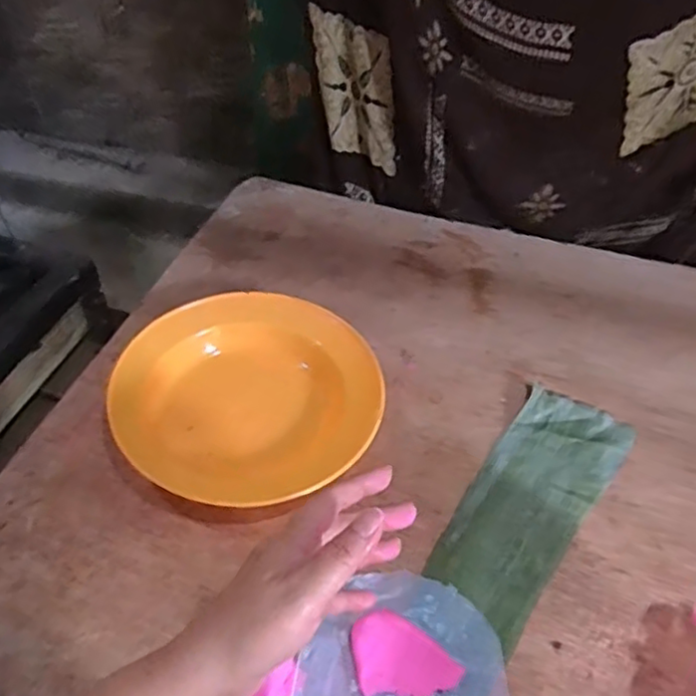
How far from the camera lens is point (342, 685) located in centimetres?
40.4

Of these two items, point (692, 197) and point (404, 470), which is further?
point (692, 197)

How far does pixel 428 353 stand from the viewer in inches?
24.37

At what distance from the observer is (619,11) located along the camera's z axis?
0.60 metres

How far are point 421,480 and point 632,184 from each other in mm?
378

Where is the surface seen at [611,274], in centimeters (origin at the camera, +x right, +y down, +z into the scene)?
(26.0, -7.0, 72.3)

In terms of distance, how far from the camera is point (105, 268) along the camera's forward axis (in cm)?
90.6

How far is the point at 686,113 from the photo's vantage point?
0.64 metres

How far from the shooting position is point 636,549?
1.617ft

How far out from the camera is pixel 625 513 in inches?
20.13

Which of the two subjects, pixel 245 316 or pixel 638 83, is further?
pixel 638 83

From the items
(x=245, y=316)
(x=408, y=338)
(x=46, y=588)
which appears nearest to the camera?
(x=46, y=588)

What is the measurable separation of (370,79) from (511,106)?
13.9cm

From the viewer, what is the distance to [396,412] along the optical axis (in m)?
0.56

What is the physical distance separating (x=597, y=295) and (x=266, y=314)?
0.33 metres

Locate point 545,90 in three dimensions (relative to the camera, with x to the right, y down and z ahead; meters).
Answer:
(0.174, -0.234, 0.660)

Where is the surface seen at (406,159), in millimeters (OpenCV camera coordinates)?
(57, -201, 748)

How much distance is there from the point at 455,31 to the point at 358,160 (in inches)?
6.57

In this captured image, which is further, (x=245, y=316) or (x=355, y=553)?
(x=245, y=316)

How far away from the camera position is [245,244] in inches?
27.81

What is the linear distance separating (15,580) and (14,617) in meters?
0.03

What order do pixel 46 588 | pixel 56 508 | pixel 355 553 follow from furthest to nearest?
pixel 56 508
pixel 46 588
pixel 355 553

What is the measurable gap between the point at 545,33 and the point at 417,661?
52.8 cm
